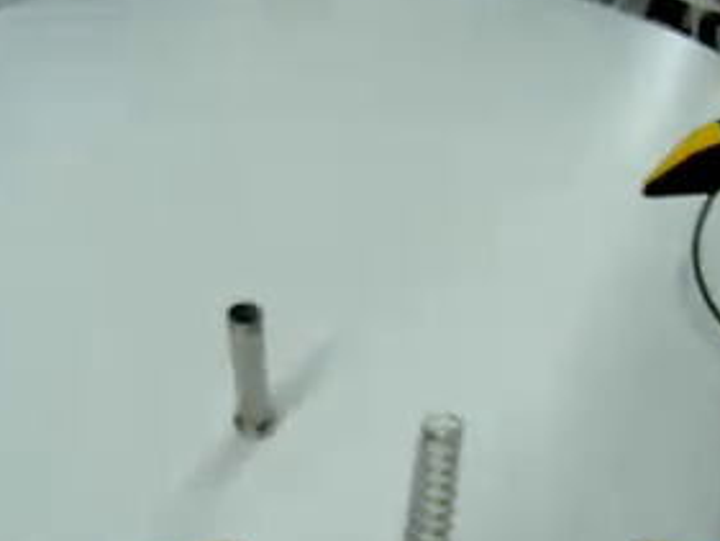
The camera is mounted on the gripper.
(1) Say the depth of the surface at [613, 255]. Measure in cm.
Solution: 31 centimeters.
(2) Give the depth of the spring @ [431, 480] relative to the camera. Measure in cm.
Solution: The camera is 19 centimeters from the spring @ [431, 480].
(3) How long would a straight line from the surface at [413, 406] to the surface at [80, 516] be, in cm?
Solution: Roughly 14 centimeters.
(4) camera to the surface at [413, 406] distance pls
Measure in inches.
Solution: The camera is 8 inches from the surface at [413, 406].
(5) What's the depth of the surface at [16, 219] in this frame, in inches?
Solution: Around 11 inches.
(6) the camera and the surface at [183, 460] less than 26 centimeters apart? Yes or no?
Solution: yes
